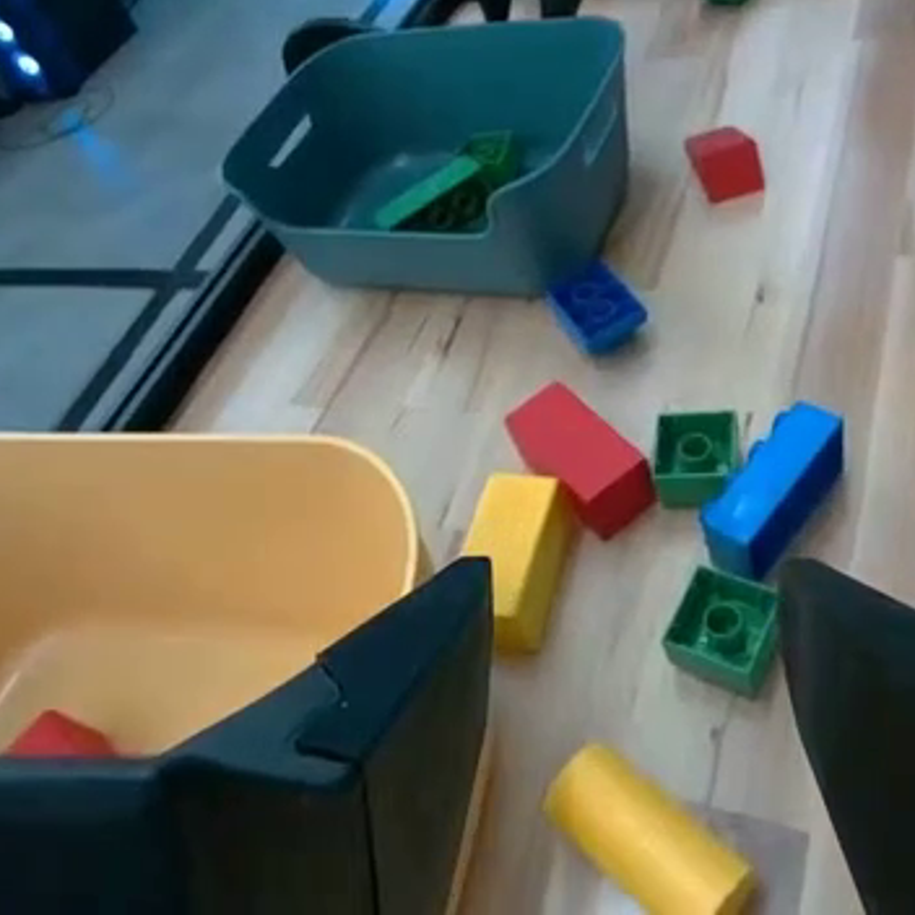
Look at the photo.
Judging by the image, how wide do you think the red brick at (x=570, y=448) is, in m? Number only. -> 0.030
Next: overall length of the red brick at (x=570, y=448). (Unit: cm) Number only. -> 6.7
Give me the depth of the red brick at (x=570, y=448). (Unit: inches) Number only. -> 13.4
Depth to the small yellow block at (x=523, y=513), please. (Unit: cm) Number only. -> 32.7
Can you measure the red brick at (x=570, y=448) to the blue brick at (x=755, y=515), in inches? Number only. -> 3.2
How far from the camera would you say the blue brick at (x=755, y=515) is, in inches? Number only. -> 11.7
